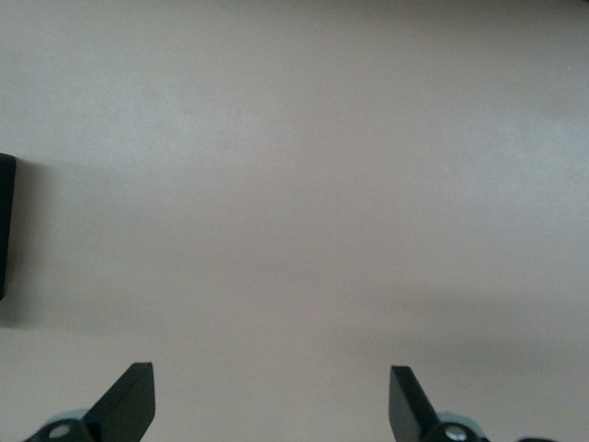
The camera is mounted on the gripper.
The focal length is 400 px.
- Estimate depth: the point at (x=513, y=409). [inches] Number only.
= 23.0
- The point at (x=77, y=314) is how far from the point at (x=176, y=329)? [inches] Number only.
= 6.0
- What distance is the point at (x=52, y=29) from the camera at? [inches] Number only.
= 22.7
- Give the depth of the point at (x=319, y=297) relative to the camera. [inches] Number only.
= 23.1
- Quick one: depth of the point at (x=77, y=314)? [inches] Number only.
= 23.8
